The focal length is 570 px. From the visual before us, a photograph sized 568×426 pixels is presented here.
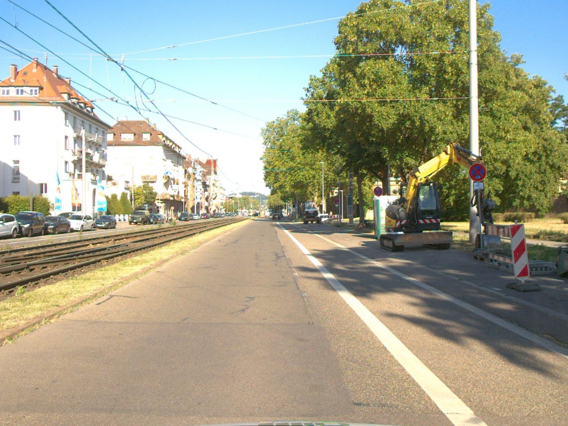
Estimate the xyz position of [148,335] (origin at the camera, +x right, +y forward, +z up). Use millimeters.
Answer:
(-1701, 7192, -1468)

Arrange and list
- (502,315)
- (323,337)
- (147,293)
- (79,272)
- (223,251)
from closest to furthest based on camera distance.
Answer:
(323,337)
(502,315)
(147,293)
(79,272)
(223,251)

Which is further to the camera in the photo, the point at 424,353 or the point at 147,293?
the point at 147,293

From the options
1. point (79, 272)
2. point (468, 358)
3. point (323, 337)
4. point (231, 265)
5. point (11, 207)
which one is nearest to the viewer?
point (468, 358)

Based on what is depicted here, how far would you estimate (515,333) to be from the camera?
26.1 ft

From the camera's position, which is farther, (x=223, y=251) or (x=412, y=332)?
(x=223, y=251)

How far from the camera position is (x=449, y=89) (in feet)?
107

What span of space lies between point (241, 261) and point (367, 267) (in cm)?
396

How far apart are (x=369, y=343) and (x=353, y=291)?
15.5 ft

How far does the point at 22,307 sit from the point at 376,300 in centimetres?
599

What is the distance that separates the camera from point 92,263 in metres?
16.2

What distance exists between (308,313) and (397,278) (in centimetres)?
616

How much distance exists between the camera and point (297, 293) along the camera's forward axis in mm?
11112

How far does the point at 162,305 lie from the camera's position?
9591 millimetres

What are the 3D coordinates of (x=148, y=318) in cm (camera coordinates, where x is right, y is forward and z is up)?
(-201, 852, -149)

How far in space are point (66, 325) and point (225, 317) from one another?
2.25 metres

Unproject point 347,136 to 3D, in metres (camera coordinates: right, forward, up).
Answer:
(4.07, 36.95, 4.68)

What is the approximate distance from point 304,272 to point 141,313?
6702 millimetres

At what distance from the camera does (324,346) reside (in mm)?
6697

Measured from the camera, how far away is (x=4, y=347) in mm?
6415

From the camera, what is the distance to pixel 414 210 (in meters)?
23.4

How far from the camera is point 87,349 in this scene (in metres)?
6.37
